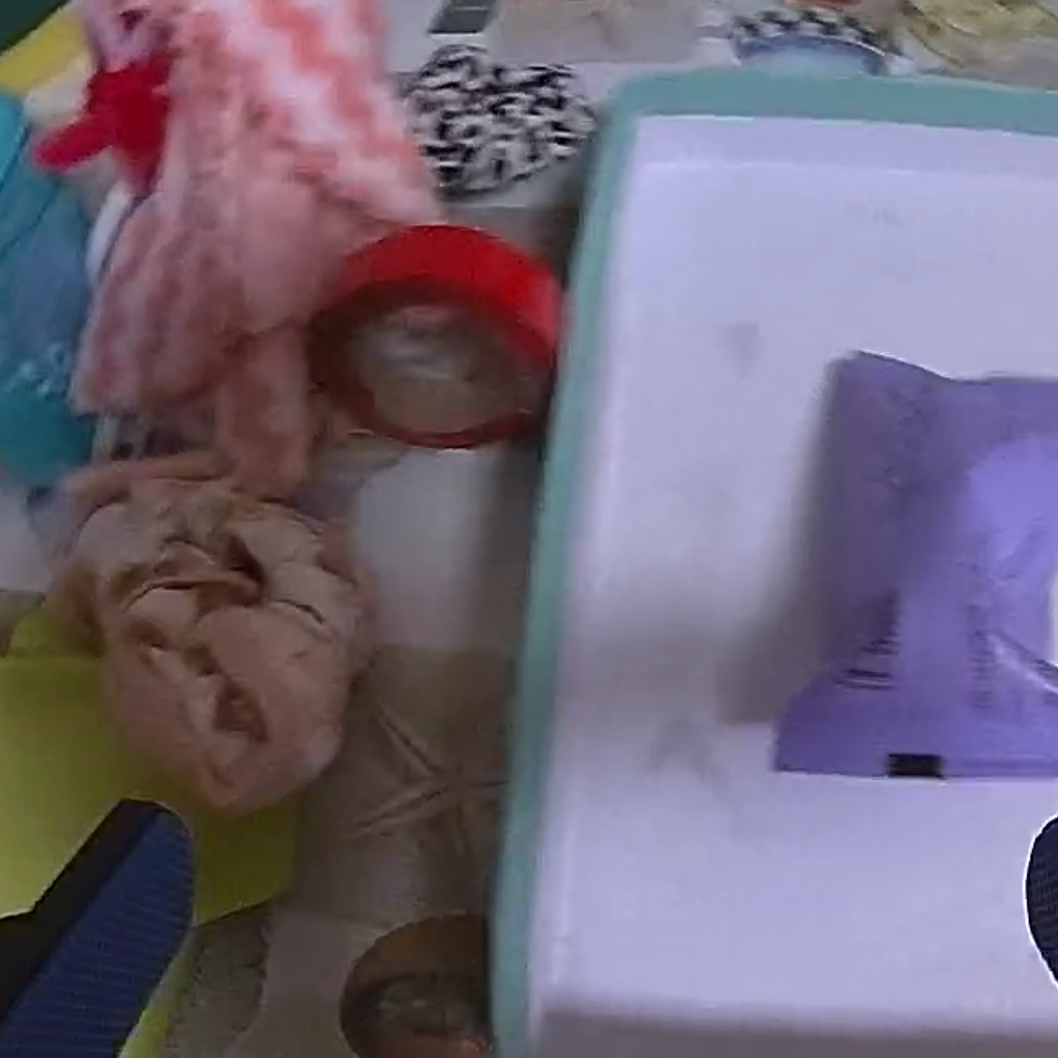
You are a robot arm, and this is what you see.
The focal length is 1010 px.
Question: To tow the pink-and-white striped fluffy cloth near (288, 141) closer to the centre of the photo, which side of it should the rope be tied to, right or left?
[1] right
[2] left
Answer: 1

Question: Which edge should a side-to-side scan start from, left or right, if the red tape roll is meant to come after the purple tissue pack?
[1] right
[2] left
Answer: 1

Question: If someone at the camera is told to take the leftmost of the two, which do they pick, the red tape roll or the purple tissue pack?
[1] the purple tissue pack
[2] the red tape roll
Answer: 2

